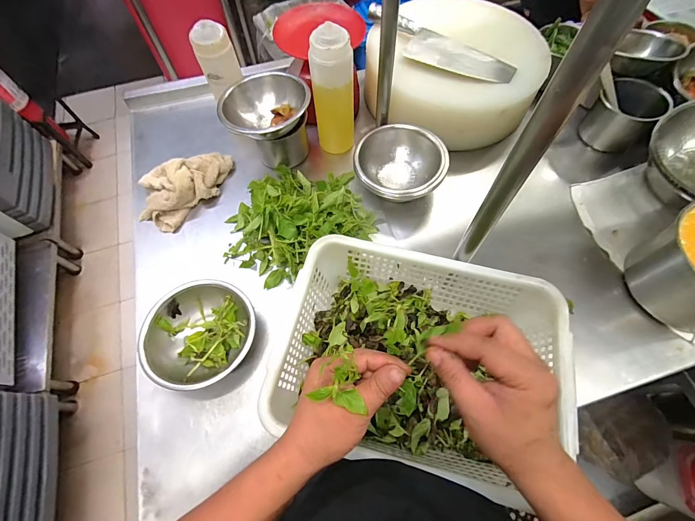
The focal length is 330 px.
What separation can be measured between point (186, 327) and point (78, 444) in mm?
1208

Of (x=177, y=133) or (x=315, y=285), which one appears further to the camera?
(x=177, y=133)

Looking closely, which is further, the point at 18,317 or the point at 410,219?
the point at 18,317

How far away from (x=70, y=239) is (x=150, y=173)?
1385 millimetres

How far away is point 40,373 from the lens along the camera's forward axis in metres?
1.162

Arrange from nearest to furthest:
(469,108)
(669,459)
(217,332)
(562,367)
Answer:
(562,367) < (217,332) < (469,108) < (669,459)

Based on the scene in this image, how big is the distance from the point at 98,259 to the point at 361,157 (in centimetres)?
160.0

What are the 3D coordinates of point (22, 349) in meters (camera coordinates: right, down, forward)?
(-1.157, 0.318, 1.161)

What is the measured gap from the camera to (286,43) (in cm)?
59.5

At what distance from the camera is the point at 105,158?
1841mm

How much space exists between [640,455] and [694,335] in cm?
48.4

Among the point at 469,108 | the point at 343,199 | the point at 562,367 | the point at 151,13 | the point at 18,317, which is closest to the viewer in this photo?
the point at 562,367

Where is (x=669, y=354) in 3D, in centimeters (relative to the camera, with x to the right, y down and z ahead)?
(47.6, 14.0, 48.1)

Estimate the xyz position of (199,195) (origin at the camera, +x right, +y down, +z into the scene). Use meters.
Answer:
(-0.274, -0.120, 0.604)

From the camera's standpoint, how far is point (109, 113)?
6.384 ft

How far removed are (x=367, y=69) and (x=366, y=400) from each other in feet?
2.214

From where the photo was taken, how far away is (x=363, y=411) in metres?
0.281

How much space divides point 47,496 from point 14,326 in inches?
23.01

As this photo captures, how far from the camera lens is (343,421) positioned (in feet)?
0.911

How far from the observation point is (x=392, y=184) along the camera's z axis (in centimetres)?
61.8

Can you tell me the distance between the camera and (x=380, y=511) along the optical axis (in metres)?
0.247

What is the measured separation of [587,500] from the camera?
24.1cm
